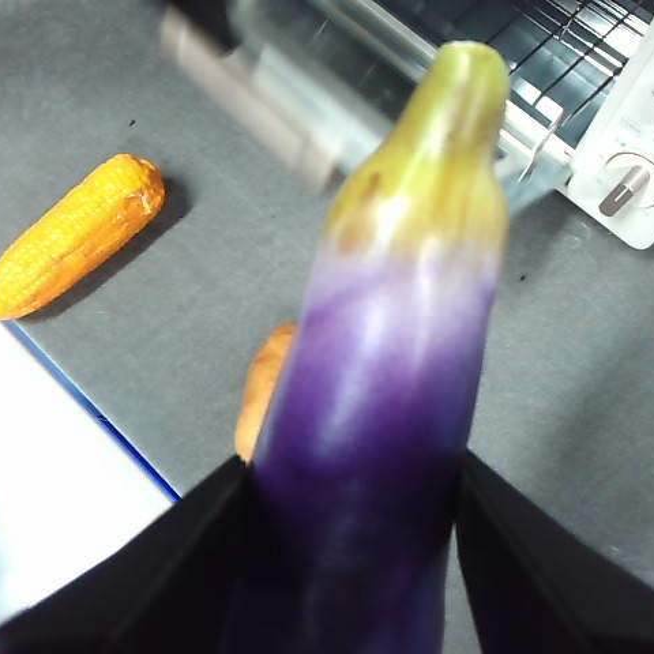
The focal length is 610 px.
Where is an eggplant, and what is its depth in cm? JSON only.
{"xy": [383, 369], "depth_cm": 9.5}
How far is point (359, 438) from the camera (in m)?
0.094
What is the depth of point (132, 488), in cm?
36.7
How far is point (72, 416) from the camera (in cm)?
38.0
